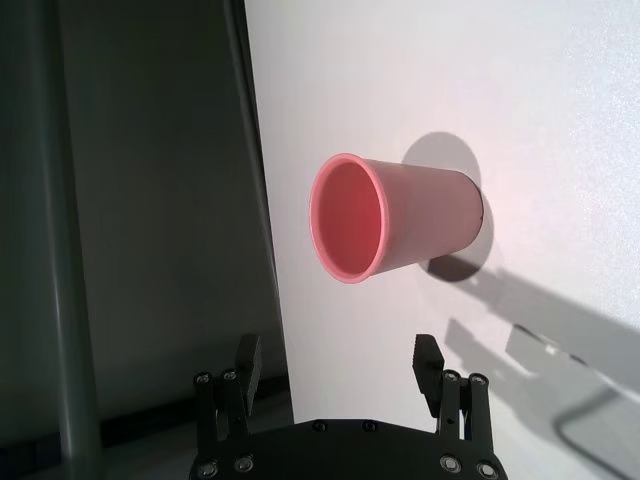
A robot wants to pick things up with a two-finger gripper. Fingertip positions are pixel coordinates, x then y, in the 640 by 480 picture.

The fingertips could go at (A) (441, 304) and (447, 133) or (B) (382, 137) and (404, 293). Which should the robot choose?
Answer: B

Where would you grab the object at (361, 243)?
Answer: [[383, 135], [391, 296]]

